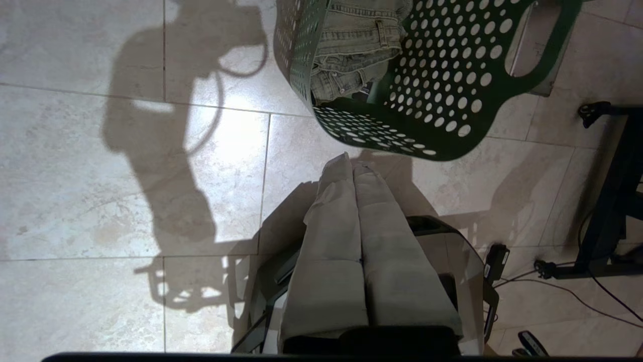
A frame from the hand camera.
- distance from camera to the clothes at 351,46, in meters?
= 0.614
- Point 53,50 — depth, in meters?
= 0.578
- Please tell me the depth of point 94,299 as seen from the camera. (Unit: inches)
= 29.0
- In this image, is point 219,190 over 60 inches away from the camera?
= No
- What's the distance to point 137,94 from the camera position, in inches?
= 24.8
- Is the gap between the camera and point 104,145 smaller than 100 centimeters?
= Yes
